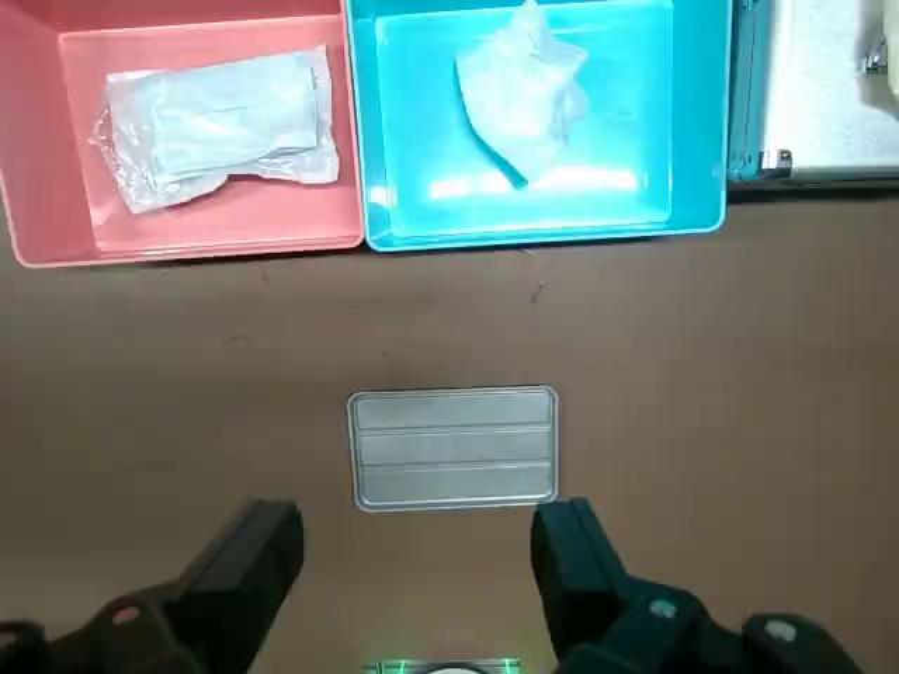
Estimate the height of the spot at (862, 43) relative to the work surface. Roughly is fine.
15 centimeters
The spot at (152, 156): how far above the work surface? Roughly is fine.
3 centimeters
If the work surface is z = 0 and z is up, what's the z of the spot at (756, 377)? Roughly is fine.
0 centimeters
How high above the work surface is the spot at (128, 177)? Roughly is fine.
3 centimeters
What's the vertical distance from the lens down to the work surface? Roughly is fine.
59 centimeters
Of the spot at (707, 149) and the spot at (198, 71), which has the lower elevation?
the spot at (198, 71)
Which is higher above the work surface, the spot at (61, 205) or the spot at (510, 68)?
the spot at (61, 205)
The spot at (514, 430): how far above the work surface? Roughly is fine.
0 centimeters
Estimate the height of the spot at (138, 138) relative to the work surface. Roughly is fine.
3 centimeters
